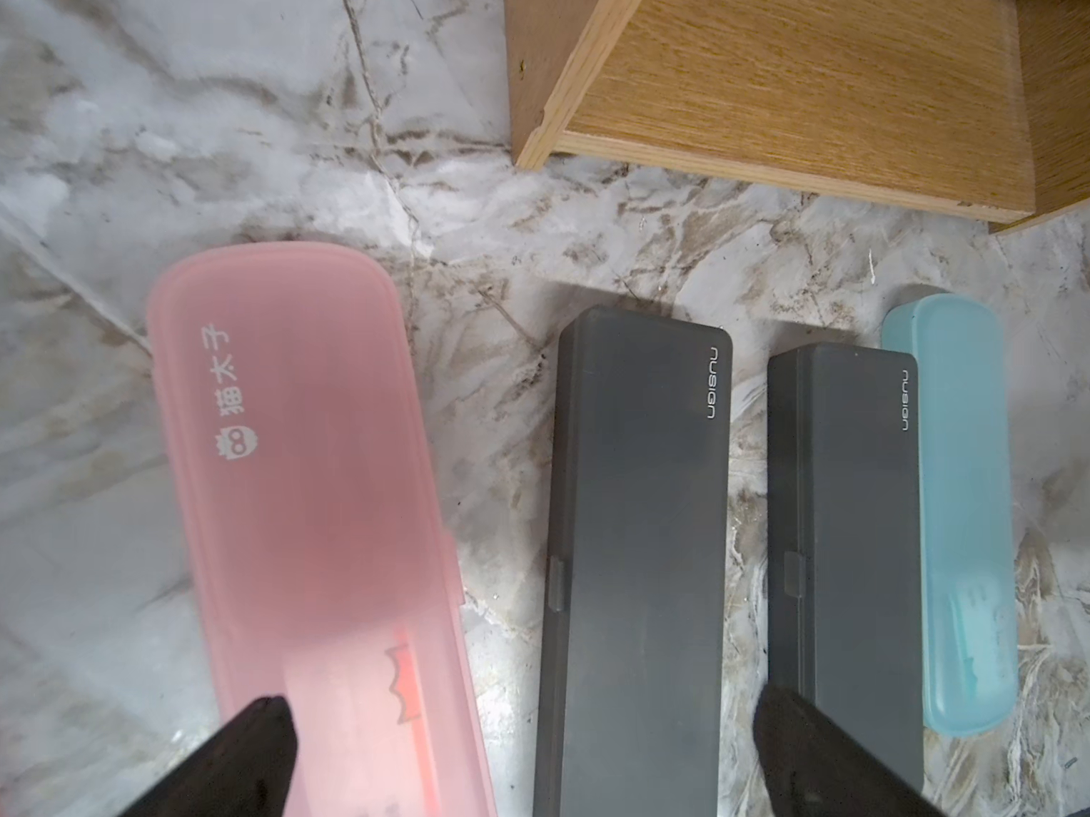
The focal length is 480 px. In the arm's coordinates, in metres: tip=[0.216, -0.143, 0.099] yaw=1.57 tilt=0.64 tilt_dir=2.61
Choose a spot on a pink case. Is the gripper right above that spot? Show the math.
Pink case: pixel (283, 372)
Going straight down, the gripper lands at: (450, 618)
Gap right in the picture ≈ -0.053 m
Gap up in the picture ≈ 0.075 m
Picture right, in the arm's axes = (cos(yaw), sin(yaw)) = (cos(1.57), sin(1.57)) = (0.001, 1.000)
Picture up, in the arm's axes = (-sin(yaw), cos(yaw)) = (-1.000, 0.001)
Move = gap right × picture right + gap up × picture up = -0.053 × (0.001, 1.000) + 0.075 × (-1.000, 0.001) = (-0.075, -0.053) m
Goal = tip + move = (0.216, -0.143) + (-0.075, -0.053) = (0.141, -0.196) m
Length of the move = √((-0.075)² + (-0.053)²) = 0.092 m
Lined up (within 0.02 m)? 0.092 ≥ 0.02, so no
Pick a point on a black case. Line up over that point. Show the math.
Black case: pixel (626, 762)
Going straight down, the gripper lands at: (450, 618)
Gap right in the picture ≈ 0.063 m
Gap up in the picture ≈ -0.052 m
Picture right, in the arm's axes = (cos(yaw), sin(yaw)) = (cos(1.57), sin(1.57)) = (0.001, 1.000)
Picture up, in the arm's axes = (-sin(yaw), cos(yaw)) = (-1.000, 0.001)
Move = gap right × picture right + gap up × picture up = 0.063 × (0.001, 1.000) + (-0.052) × (-1.000, 0.001) = (0.052, 0.063) m
Goal = tip + move = (0.216, -0.143) + (0.052, 0.063) = (0.268, -0.080) m
Length of the move = √(0.052² + 0.063²) = 0.082 m
Already lined up (within 0.02 m)? 0.082 ≥ 0.02, so no
